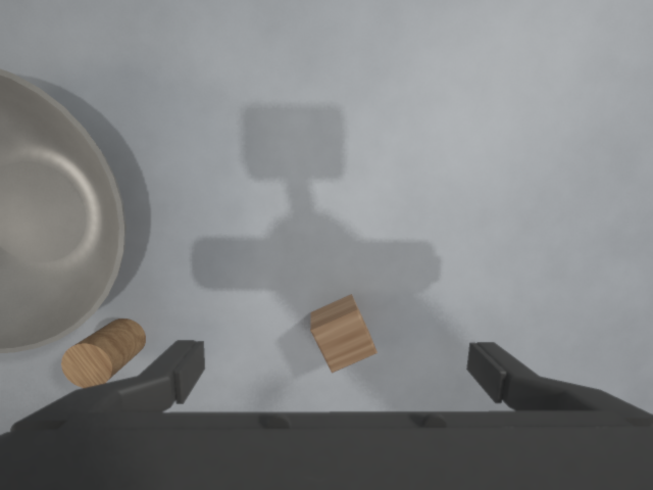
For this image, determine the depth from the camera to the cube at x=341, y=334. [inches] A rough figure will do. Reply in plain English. Close to 8 in.
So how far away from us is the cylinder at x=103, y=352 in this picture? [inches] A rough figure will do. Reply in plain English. 7 in or so.
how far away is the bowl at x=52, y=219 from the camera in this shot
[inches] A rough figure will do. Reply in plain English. Estimated at 8 in.
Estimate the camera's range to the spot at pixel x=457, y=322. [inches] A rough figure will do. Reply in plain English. 9 in.
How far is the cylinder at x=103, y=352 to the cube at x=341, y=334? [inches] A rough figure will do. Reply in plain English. Somewhere around 6 in.
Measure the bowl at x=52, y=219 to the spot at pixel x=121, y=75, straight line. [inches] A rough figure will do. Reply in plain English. My estimate is 4 in.
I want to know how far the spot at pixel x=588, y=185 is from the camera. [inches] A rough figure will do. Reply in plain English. Its depth is about 9 in.
